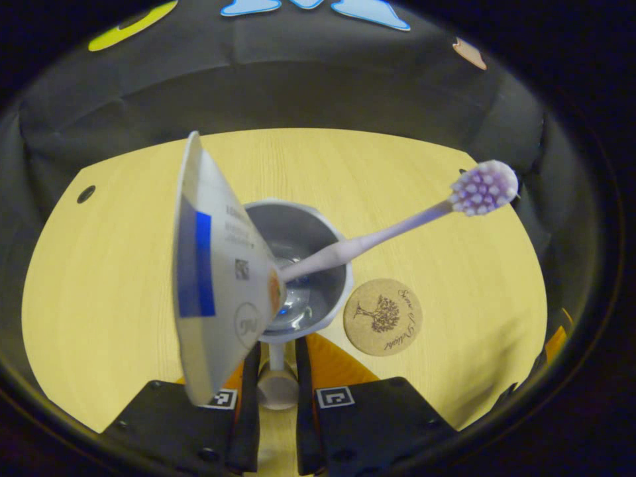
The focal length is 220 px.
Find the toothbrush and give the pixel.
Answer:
(383, 232)

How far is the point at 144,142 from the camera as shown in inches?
13.95

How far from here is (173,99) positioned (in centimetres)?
28.8

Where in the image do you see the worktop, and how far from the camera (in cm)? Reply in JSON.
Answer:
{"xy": [105, 278], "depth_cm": 16.9}

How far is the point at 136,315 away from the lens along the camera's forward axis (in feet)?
0.521

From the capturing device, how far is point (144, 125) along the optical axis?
12.40 inches

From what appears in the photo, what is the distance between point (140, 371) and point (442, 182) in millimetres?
600

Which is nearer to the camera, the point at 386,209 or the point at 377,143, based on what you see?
the point at 386,209

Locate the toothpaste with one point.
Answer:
(214,271)

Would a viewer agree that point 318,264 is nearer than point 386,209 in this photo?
Yes

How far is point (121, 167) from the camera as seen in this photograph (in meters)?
0.294

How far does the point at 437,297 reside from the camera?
9.32 inches

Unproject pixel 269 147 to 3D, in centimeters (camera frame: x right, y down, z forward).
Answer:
(-8.2, -19.4, 35.5)

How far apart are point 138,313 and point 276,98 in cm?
49.5

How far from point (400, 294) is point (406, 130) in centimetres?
46.4

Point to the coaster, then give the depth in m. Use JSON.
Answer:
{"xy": [383, 317], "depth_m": 0.214}

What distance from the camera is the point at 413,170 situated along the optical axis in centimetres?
37.9

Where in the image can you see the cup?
(329, 290)

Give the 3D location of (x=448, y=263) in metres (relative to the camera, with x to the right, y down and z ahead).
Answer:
(0.197, 0.039, 0.269)

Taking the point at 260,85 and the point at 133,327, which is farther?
the point at 260,85

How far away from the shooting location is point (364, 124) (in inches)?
17.11

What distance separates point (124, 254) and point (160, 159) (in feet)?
0.802
